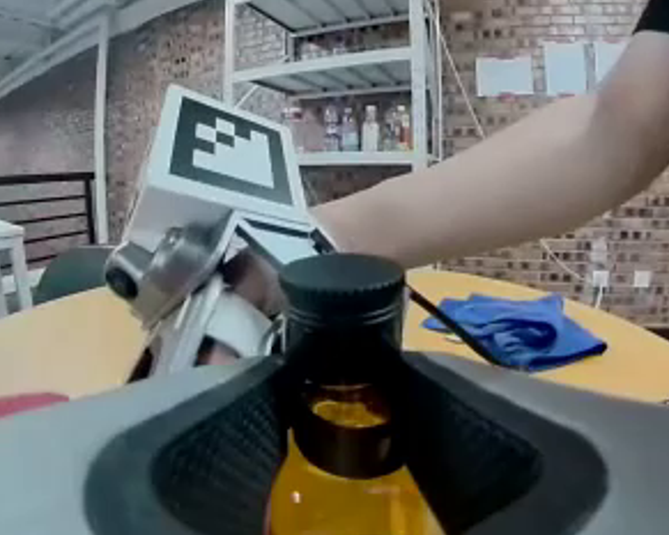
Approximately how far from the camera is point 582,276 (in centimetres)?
166.1

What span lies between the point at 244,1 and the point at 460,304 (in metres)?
1.72

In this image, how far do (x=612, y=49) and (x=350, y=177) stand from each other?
65.17 inches

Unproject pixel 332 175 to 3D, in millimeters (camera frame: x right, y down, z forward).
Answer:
(-16, -566, 2090)

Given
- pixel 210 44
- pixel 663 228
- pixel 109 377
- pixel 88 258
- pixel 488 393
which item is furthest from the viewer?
pixel 210 44

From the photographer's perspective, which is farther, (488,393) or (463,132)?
(463,132)

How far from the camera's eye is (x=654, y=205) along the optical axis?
55.41 inches

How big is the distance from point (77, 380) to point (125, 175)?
316.4cm

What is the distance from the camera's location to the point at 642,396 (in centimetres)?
28.9

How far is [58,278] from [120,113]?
279.5 cm

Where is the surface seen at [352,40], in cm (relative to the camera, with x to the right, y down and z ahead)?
(10.8, -135.8, 178.9)

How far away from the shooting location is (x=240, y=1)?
136.4cm

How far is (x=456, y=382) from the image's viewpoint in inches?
3.23

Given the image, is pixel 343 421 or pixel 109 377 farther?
pixel 109 377

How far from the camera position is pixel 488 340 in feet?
1.39

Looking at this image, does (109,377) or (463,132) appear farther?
(463,132)

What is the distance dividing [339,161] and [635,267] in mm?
1670

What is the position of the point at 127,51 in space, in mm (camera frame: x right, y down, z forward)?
(-1980, -1924, 2556)

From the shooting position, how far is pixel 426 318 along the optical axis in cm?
52.6

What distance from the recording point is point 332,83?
5.650ft

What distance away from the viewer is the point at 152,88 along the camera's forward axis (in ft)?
8.26

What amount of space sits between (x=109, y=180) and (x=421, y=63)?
3.17m

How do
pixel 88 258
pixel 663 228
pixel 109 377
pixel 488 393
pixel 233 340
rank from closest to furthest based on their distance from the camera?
1. pixel 488 393
2. pixel 233 340
3. pixel 109 377
4. pixel 88 258
5. pixel 663 228
